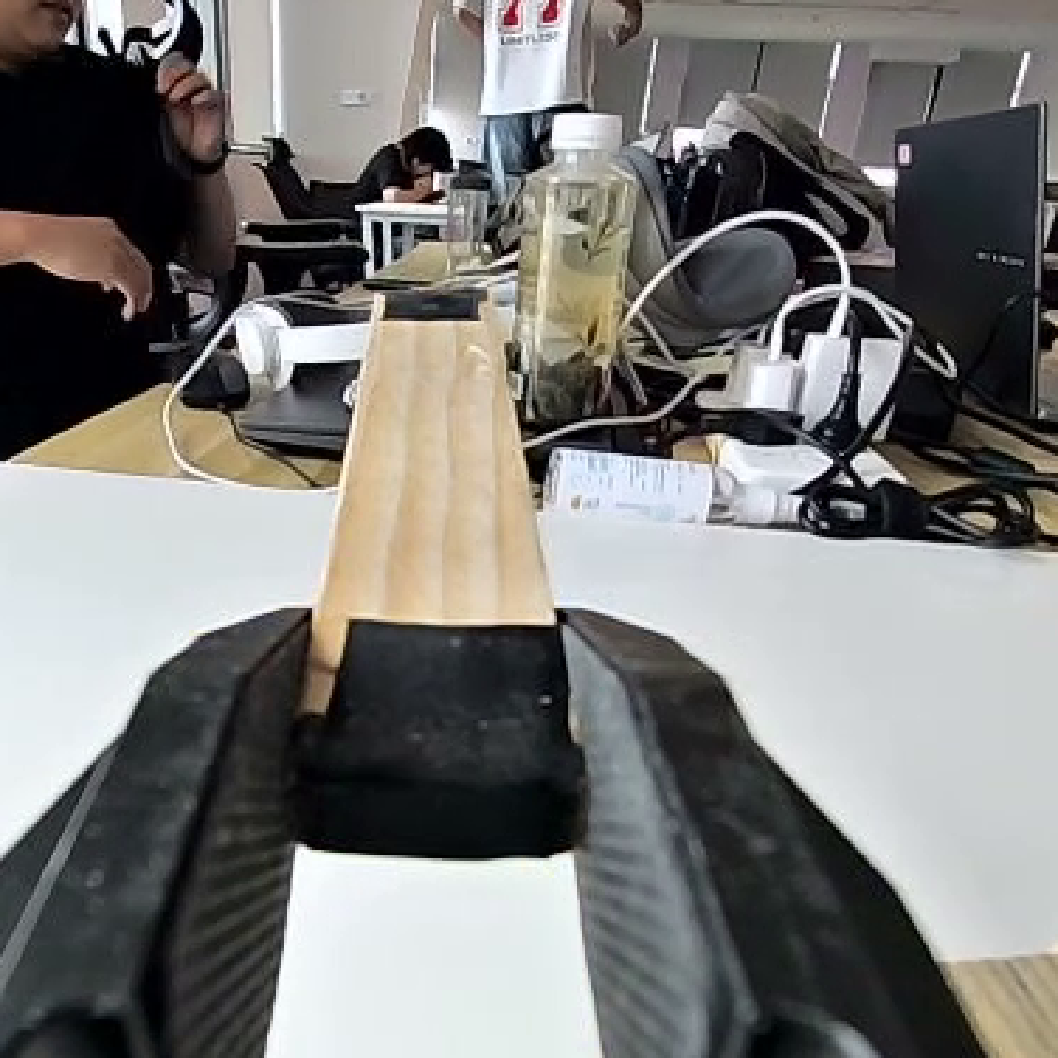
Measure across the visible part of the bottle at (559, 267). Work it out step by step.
Actual span ≈ 6.4 cm
Endpoints: (523, 263), (626, 276)
Apparent span = √((626 − 523)² + (276 − 263)²) = 104 px
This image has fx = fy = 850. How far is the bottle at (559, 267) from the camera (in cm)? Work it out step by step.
Depth = focal length × actual span ÷ apparent span = 850 × 6.4 ÷ 104 = 52.3 cm
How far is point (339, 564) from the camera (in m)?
0.12
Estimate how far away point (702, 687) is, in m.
0.07
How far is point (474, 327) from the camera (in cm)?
21.5
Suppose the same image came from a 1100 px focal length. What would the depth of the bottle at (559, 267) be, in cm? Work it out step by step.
Depth = focal length × actual span ÷ apparent span = 1100 × 6.4 ÷ 104 = 67.7 cm
